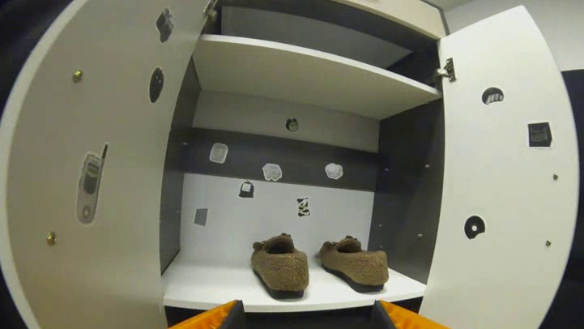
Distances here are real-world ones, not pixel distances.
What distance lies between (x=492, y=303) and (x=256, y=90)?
64.9cm

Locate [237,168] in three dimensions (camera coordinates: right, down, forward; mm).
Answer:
(-126, 10, 592)

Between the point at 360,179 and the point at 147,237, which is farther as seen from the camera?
the point at 360,179

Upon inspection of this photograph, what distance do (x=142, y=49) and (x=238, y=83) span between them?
0.382 metres

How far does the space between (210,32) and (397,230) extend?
61.2 cm

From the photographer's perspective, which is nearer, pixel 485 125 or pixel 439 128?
pixel 485 125

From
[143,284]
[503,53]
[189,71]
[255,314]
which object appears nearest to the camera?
[143,284]

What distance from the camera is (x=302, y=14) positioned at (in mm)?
472

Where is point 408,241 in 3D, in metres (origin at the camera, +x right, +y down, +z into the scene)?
(0.245, 0.180, 0.480)

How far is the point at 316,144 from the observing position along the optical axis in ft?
2.081

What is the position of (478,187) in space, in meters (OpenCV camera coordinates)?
(0.287, 0.032, 0.324)

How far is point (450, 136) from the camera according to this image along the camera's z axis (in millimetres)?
401

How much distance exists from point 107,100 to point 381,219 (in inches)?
24.22

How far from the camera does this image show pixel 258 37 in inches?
22.86

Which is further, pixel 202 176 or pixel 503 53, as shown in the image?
pixel 202 176

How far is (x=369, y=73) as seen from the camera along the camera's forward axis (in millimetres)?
425

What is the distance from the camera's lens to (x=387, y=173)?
607 millimetres

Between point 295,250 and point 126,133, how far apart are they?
361mm

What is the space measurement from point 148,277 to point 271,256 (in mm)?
190

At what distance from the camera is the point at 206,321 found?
0.346 ft

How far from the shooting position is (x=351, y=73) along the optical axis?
436 mm

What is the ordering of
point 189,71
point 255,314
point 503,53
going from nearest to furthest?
1. point 503,53
2. point 189,71
3. point 255,314

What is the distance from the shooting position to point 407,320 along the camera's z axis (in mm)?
100
